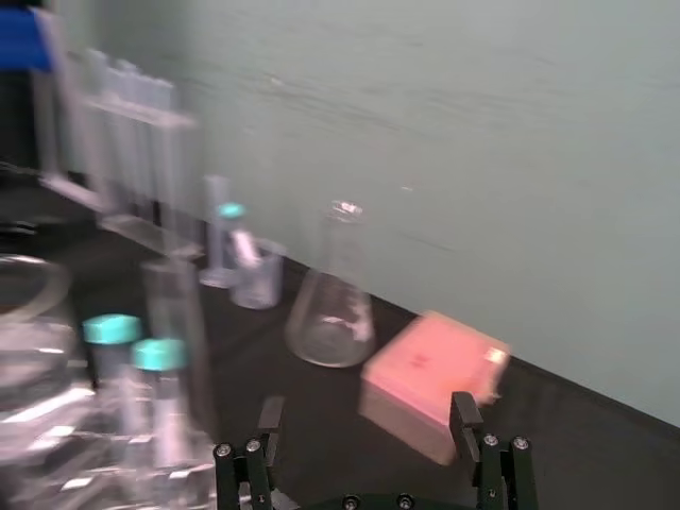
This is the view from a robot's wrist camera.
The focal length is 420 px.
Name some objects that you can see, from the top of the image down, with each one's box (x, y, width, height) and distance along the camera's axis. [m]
- small plastic beaker: [230, 239, 56, 70], 0.435 m
- clear graduated cylinder: [142, 259, 76, 179], 0.356 m
- pink pipette tip box: [359, 312, 151, 152], 0.310 m

